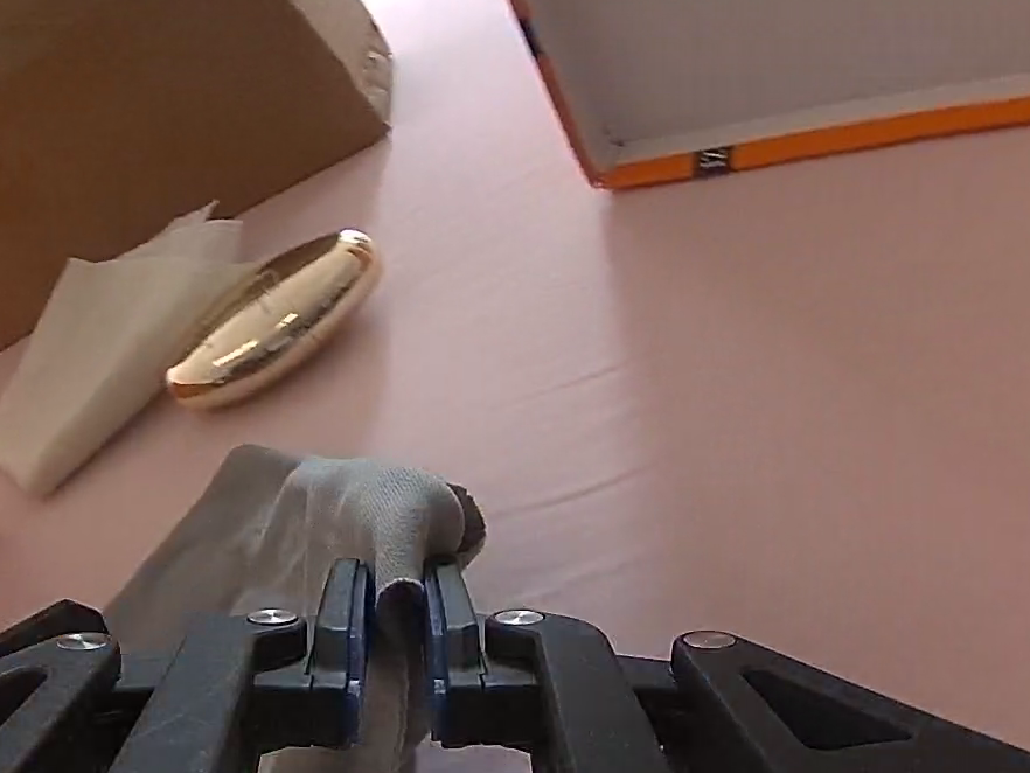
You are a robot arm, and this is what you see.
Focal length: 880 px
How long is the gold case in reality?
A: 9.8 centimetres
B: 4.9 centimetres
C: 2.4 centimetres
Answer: A
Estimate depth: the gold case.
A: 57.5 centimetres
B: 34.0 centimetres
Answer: B
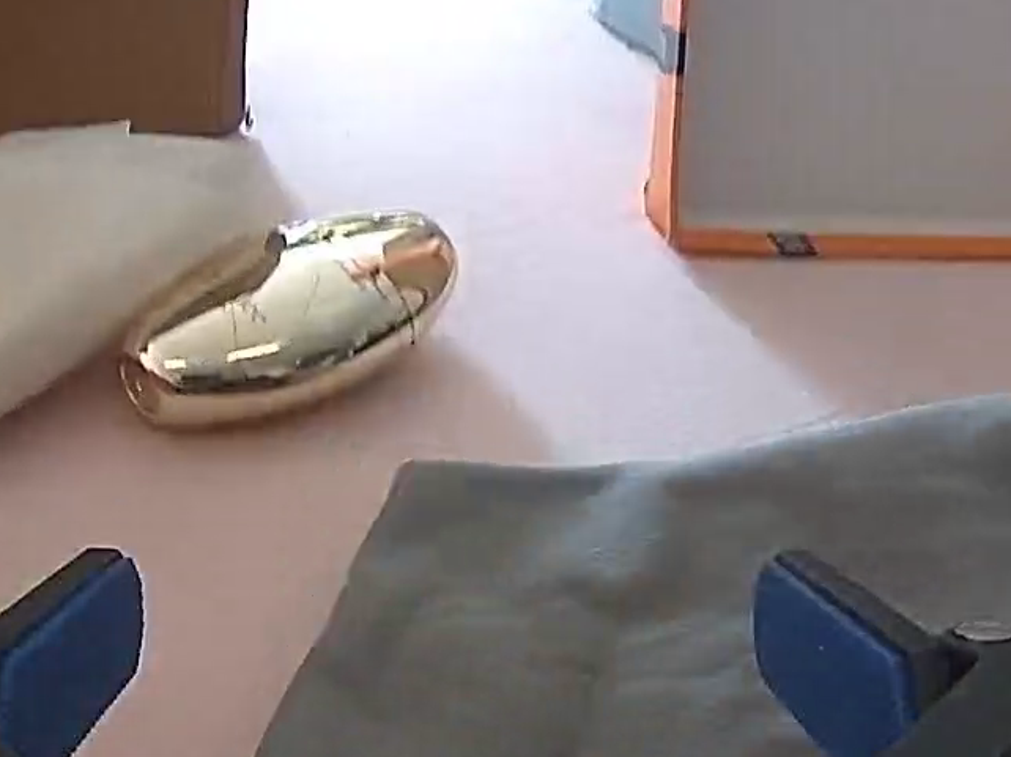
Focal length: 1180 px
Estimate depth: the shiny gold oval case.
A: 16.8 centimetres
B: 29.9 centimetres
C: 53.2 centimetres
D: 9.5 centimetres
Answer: B
